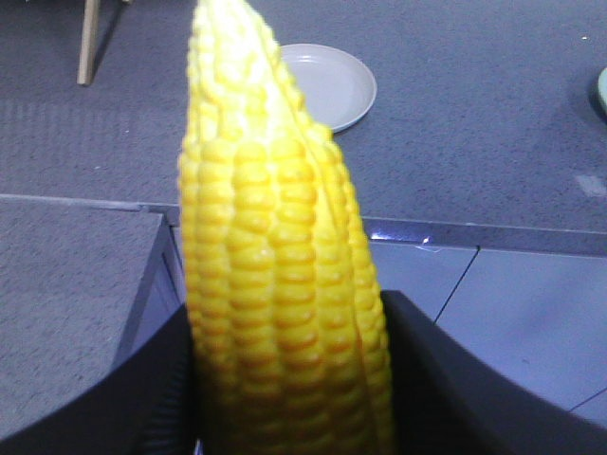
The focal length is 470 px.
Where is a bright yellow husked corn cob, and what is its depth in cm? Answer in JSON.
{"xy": [285, 310], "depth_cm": 8.8}
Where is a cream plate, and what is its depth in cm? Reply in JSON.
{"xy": [338, 84], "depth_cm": 73.2}
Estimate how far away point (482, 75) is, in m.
0.771
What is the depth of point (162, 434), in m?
0.062
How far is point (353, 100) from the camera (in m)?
0.710
